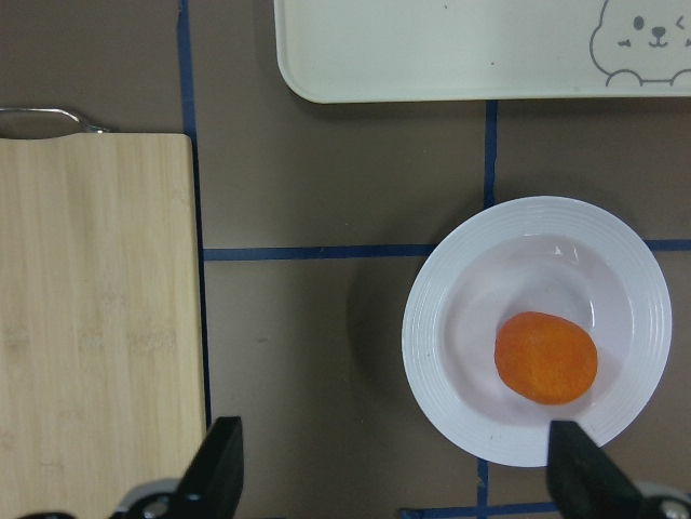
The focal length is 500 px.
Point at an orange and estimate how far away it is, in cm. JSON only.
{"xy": [545, 356], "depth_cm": 36.6}
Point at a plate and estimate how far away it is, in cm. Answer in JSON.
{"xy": [551, 254], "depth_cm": 41.0}
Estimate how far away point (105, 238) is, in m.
0.39
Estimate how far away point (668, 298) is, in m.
0.41
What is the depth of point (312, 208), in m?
0.41
